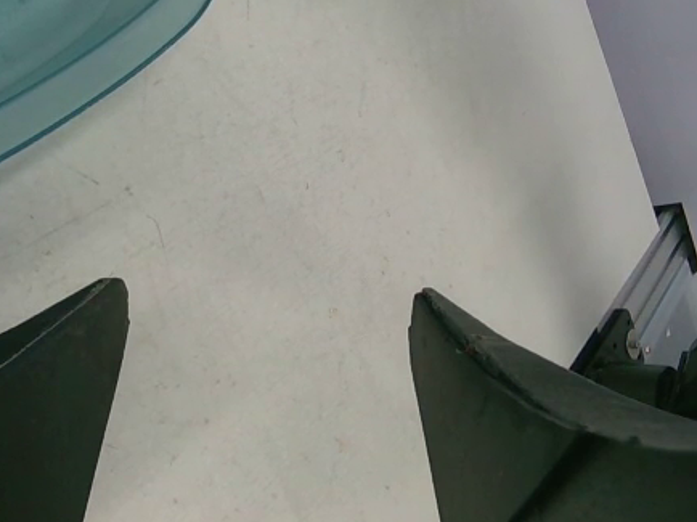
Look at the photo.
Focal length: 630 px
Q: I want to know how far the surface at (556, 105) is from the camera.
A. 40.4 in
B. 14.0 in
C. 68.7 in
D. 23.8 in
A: D.
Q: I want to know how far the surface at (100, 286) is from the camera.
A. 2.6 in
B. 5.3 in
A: B.
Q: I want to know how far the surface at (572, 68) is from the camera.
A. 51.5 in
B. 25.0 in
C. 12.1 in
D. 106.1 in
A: B.
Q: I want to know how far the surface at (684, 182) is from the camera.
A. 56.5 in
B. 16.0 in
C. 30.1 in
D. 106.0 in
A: C.
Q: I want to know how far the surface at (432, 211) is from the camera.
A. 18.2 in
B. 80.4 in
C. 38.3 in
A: A.
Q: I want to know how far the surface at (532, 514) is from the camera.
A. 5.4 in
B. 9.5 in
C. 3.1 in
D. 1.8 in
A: C.
